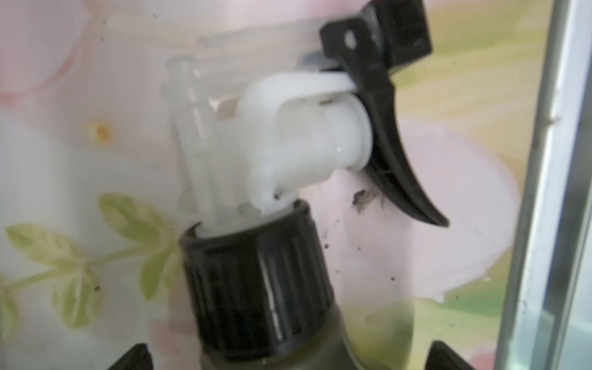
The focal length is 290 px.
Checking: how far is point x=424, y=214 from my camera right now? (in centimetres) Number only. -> 8.5
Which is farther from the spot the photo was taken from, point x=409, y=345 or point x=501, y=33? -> point x=409, y=345
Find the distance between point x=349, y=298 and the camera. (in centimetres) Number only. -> 10.4
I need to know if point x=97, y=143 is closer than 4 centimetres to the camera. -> no
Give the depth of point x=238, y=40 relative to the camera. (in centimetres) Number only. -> 8.6
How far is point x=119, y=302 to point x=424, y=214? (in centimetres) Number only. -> 10.8
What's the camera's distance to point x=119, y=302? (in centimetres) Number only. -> 10.3
